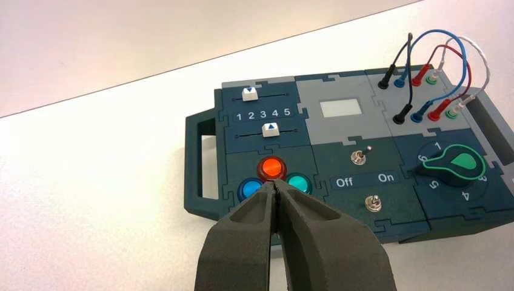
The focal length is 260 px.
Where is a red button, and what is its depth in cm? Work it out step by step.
Location: (271, 168)
Edge pixels: (257, 170), (285, 166)
Apparent size = √((285 - 257)² + (170 - 166)²) = 28 px
Actual size ≈ 3.1 cm
Depth = focal length × actual size / apparent size = 260 × 3.1 / 28 = 28.8 cm
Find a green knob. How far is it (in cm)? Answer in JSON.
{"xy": [454, 165], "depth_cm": 26.9}
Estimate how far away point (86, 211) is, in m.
0.357
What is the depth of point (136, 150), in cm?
40.1
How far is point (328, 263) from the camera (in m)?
0.069
